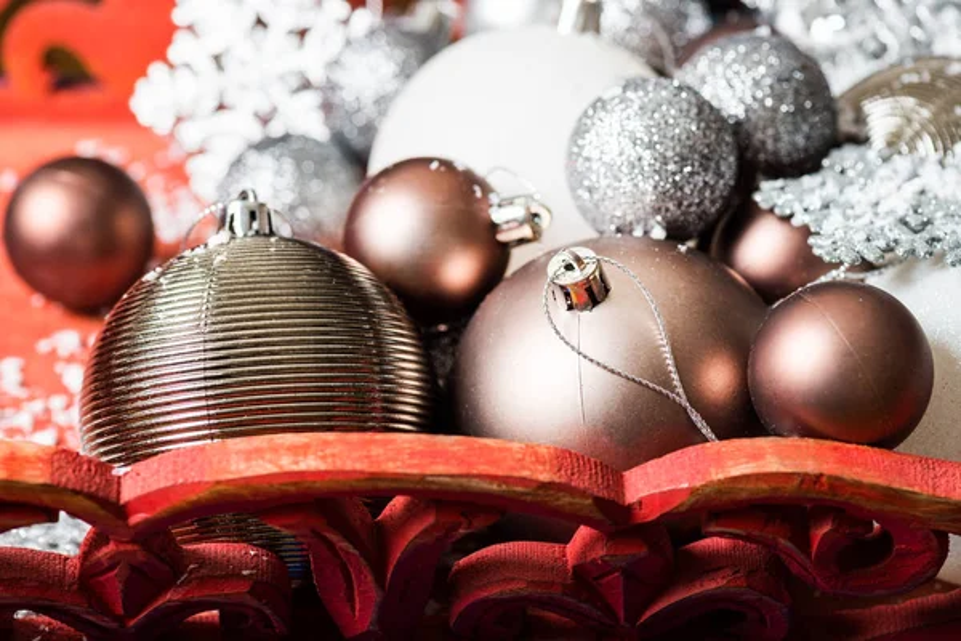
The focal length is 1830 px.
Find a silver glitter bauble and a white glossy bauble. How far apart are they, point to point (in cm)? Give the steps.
Silver glitter bauble: at (652, 161), depth ≈ 35.8 cm
White glossy bauble: at (506, 114), depth ≈ 38.8 cm
Gap in the image plane ≈ 3.1 cm
Depth gap = 38.8 - 35.8 = 3.0 cm
Total distance = √(gap in the image plane² + depth gap²) = √(3.1² + 3.0²) = 4.3 cm
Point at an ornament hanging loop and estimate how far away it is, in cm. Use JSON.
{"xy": [574, 276], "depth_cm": 32.8}
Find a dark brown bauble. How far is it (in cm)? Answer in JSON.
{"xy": [619, 337], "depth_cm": 32.9}
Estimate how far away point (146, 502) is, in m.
0.289
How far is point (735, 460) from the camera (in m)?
0.293
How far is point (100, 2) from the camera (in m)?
0.516
